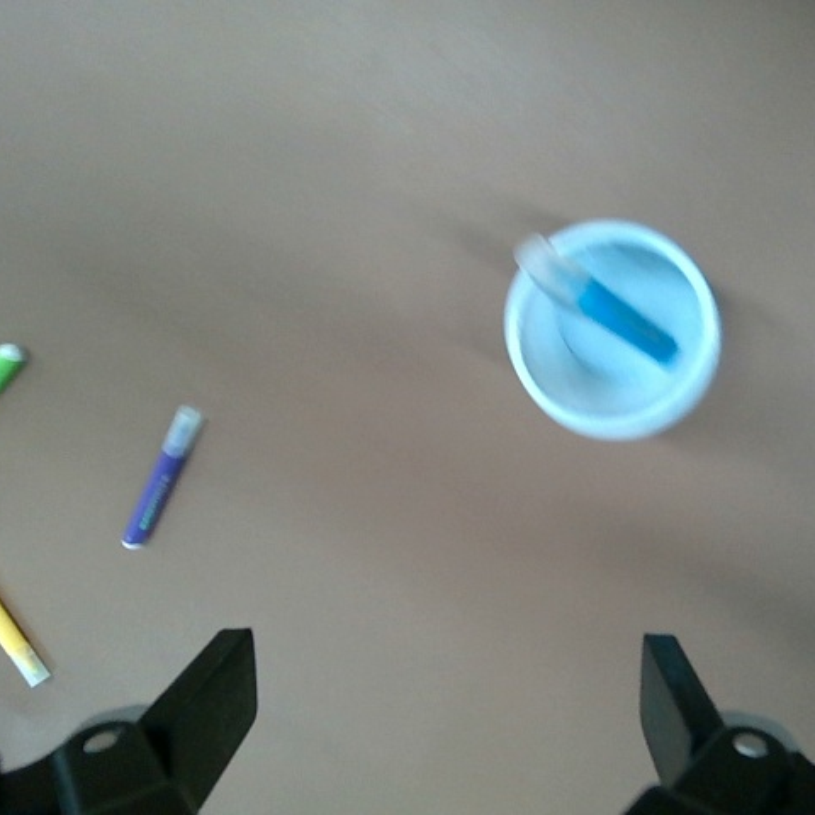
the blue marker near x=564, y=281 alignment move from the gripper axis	Right: 4 cm, up: 10 cm.
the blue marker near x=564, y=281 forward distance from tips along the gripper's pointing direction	13 cm.
